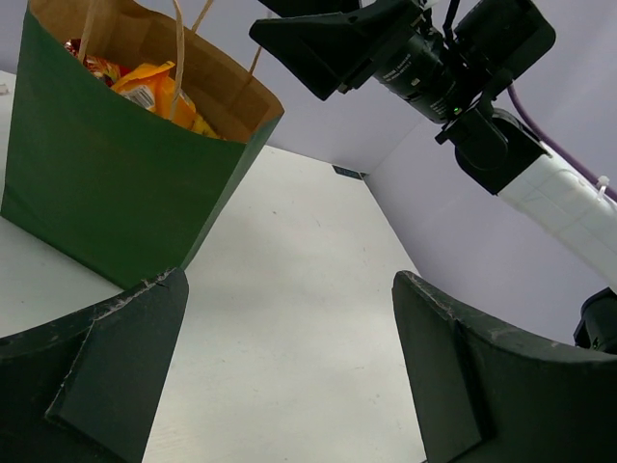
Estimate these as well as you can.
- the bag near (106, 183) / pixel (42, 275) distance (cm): 15.6
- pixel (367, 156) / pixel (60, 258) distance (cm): 82.8
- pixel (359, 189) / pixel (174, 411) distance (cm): 75.6
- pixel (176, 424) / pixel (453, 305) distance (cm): 40.1
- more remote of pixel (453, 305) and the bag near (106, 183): bag near (106, 183)
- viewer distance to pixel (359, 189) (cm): 103.3
